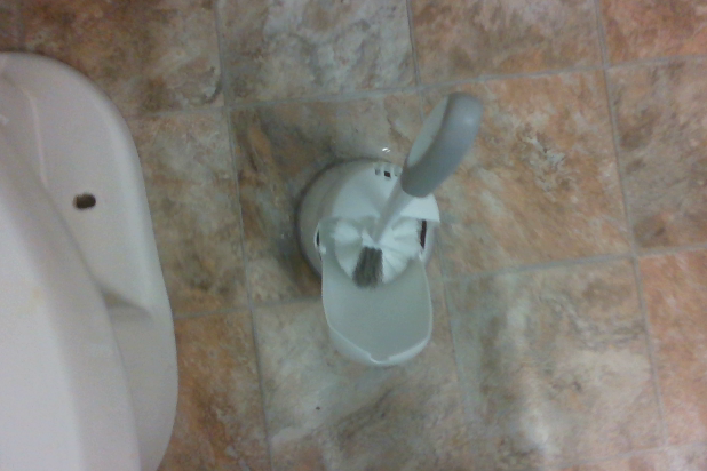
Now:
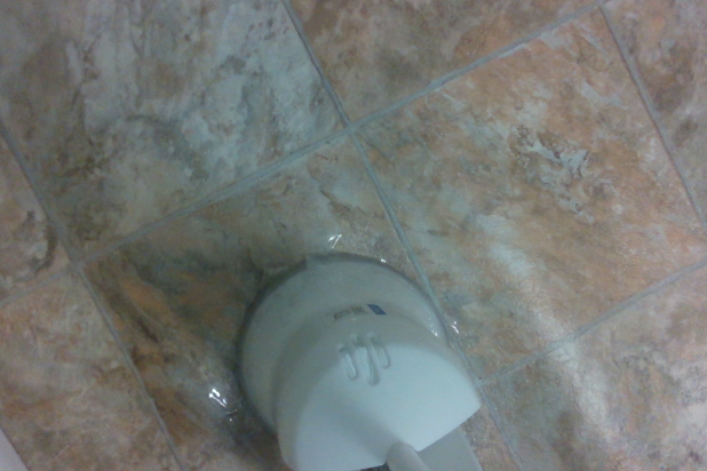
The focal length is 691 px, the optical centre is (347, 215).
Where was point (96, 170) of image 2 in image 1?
[259, 57]
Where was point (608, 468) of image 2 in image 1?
[513, 366]
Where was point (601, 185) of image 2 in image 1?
[567, 180]
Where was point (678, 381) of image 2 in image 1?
[581, 330]
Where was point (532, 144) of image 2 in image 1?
[531, 138]
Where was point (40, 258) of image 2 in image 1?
[208, 96]
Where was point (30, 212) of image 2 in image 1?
[212, 67]
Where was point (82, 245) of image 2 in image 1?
[235, 98]
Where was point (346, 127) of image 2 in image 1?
[416, 85]
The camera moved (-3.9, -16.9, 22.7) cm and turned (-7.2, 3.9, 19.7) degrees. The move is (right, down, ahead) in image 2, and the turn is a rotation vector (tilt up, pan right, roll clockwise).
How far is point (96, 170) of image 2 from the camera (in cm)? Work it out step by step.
In image 1: (259, 57)
Lens distortion: small
Without the rotation = (259, 57) rotated by (7.2, -3.9, -19.7) degrees = (142, 11)
Parallax in y = 11 − 170 = -159 px
Pixels from centre = 11 − 215 = -204 px
Depth = (focal length × move down − pixels from centre × move ahead) ÷ parallax = (691 × (-16.9) − (-204) × 22.7) ÷ (-159) = (-11677.9 − (-4630.8)) ÷ (-159) = -7047.1 ÷ (-159) = 44.3 cm
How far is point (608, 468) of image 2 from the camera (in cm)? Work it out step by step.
In image 1: (513, 366)
Lens distortion: small
Without the rotation = (513, 366) rotated by (7.2, -3.9, -19.7) degrees = (488, 222)
Parallax in y = 222 − 468 = -246 px
Pixels from centre = 222 − 215 = 7 px
Depth = (focal length × move down − pixels from centre × move ahead) ÷ parallax = (691 × (-16.9) − 7 × 22.7) ÷ (-246) = (-11677.9 − 158.9) ÷ (-246) = -11836.8 ÷ (-246) = 48.1 cm
